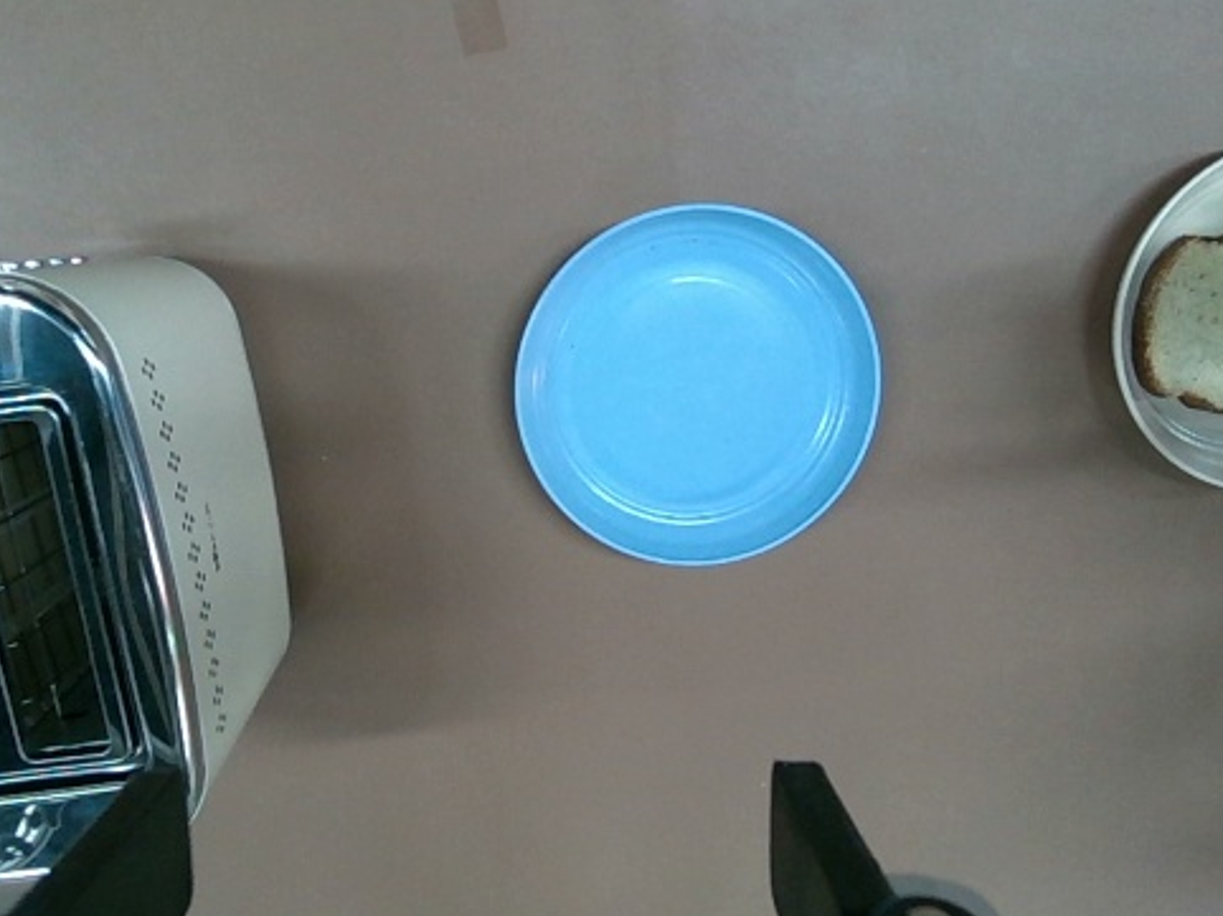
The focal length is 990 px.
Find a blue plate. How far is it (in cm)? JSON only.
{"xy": [701, 348], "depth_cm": 54.4}
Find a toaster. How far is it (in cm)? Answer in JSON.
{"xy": [59, 407], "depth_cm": 36.5}
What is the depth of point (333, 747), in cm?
59.4
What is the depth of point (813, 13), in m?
0.520
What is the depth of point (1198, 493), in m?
0.578
